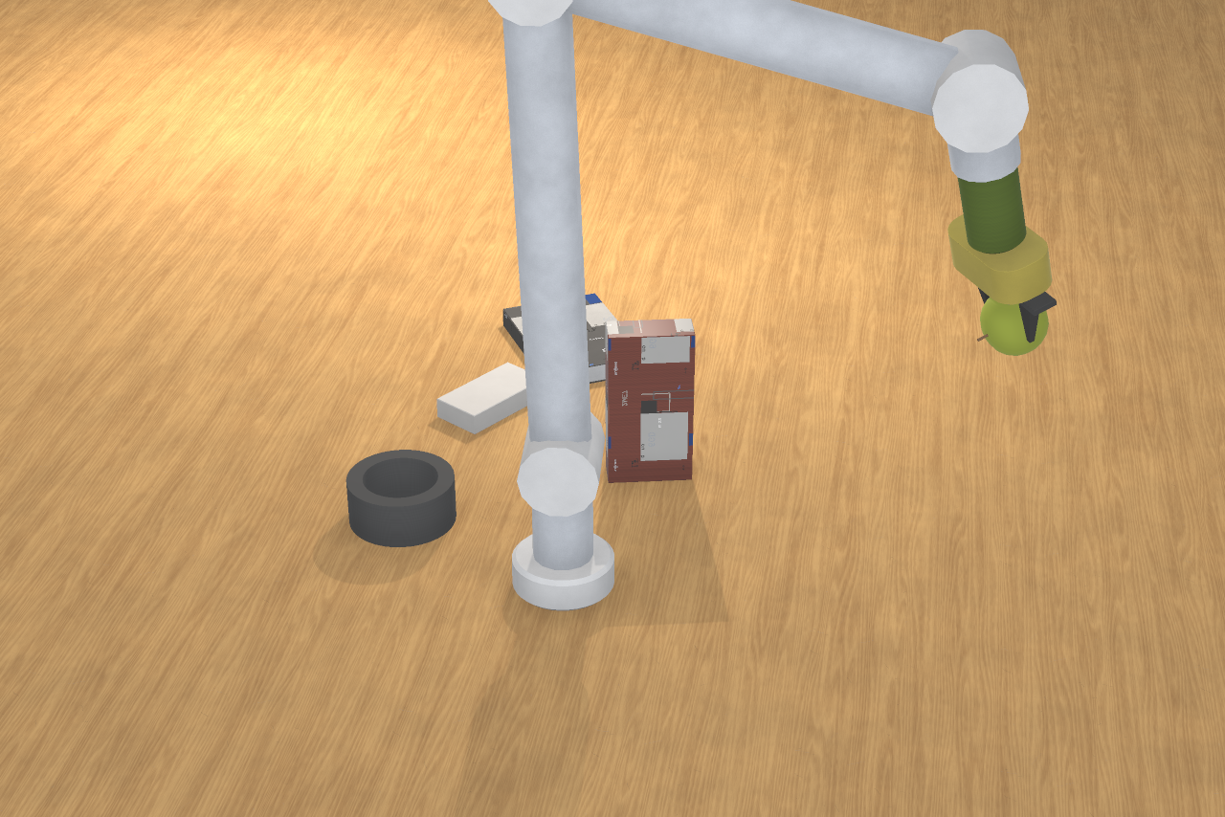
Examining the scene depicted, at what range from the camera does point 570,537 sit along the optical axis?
1.875 metres

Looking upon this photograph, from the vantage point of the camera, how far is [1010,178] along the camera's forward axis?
1642 mm

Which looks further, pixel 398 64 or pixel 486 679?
pixel 398 64

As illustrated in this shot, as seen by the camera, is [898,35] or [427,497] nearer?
[898,35]

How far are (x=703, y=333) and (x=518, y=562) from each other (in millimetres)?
571

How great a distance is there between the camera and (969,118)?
5.180 ft

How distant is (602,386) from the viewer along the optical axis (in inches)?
89.48

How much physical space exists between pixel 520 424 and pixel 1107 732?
751mm

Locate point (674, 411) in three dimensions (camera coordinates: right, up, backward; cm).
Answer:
(6.3, -0.3, -205.4)

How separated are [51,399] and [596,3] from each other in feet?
3.093

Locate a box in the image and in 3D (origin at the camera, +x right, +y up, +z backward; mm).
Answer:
(485, 399), at (-139, 10, -2197)

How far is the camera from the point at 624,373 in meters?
2.028

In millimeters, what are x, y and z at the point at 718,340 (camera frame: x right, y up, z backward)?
(125, 81, -2369)

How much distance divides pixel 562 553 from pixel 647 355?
248 millimetres

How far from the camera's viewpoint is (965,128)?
1.583 metres

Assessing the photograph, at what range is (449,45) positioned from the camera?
3.256 meters

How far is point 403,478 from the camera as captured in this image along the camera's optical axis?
205.6 centimetres

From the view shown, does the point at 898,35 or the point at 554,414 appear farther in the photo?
the point at 554,414
